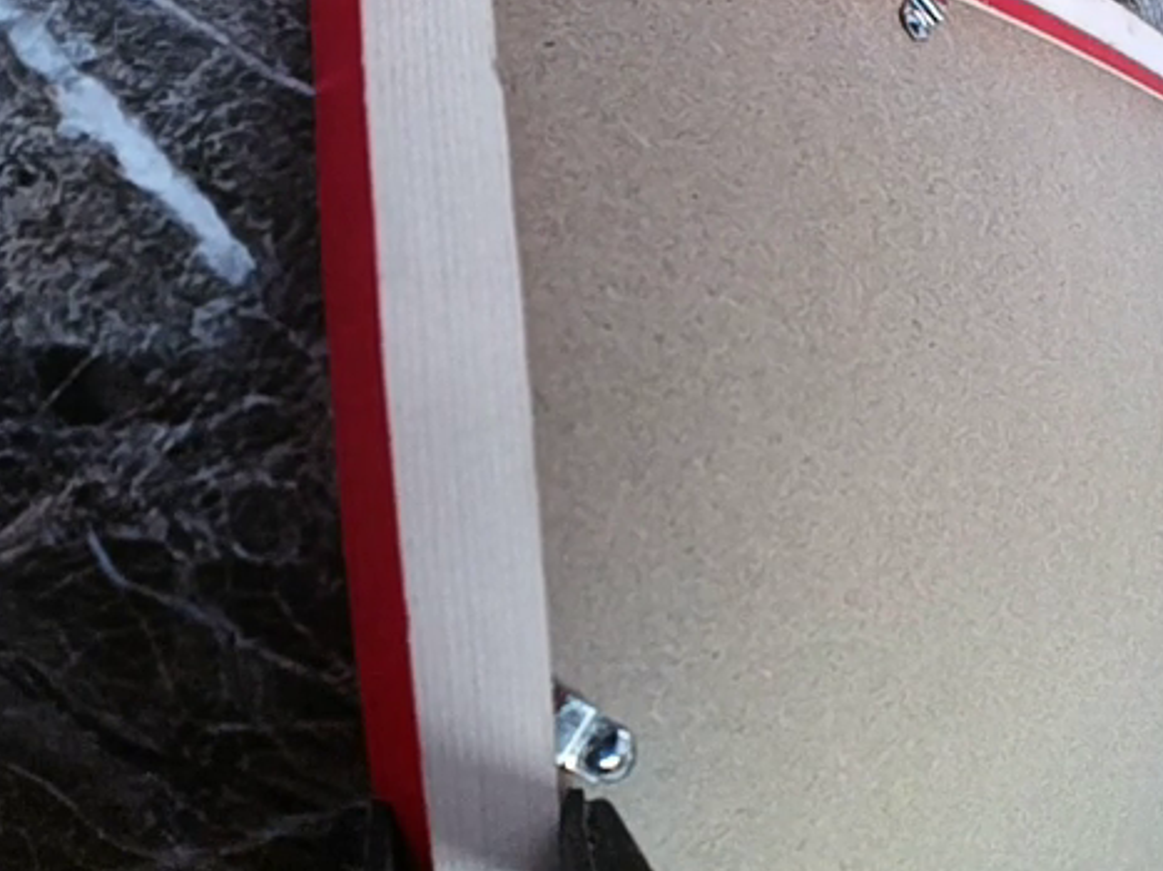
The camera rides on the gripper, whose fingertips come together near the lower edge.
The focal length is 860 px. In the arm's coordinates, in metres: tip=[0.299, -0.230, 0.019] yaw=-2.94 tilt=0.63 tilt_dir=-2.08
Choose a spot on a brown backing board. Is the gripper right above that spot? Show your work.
Brown backing board: at (905, 347)
Spot straight below the gripper: (479, 838)
Offset right in the image ≈ 0.079 m
Offset up in the image ≈ 0.060 m
Image right, in the arm's axes = (cos(yaw), sin(yaw)) = (cos(-2.94), sin(-2.94)) = (-0.980, -0.200)
Image up, in the arm's axes = (-sin(yaw), cos(yaw)) = (0.200, -0.980)
Move = offset right × image right + offset up × image up = 0.079 × (-0.980, -0.200) + 0.060 × (0.200, -0.980) = (-0.065, -0.075) m
Target = tip + move = (0.299, -0.230) + (-0.065, -0.075) = (0.234, -0.305) m
Length of the move = √((-0.065)² + (-0.075)²) = 0.099 m
Lined up (within 0.02 m)? 0.099 ≥ 0.02, so no
